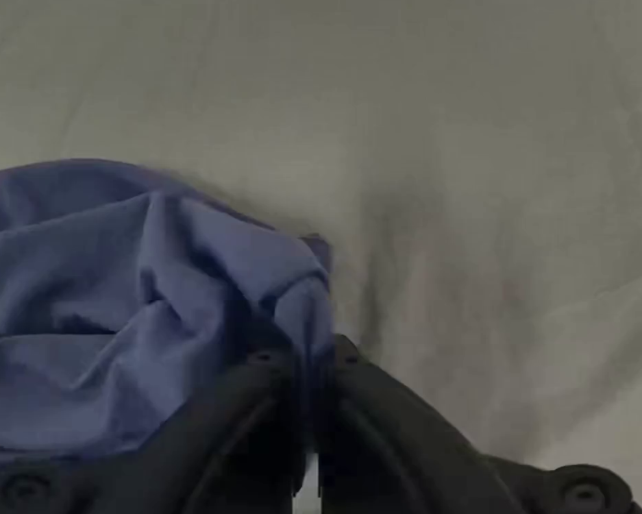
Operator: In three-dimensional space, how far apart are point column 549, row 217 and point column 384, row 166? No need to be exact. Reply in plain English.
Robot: Looks like 100 millimetres.
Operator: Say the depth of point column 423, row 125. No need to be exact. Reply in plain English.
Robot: 227 millimetres from the camera.
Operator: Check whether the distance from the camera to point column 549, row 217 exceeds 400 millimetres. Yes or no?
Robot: No
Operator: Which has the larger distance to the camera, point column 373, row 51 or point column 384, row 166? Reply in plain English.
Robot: Probably point column 373, row 51.
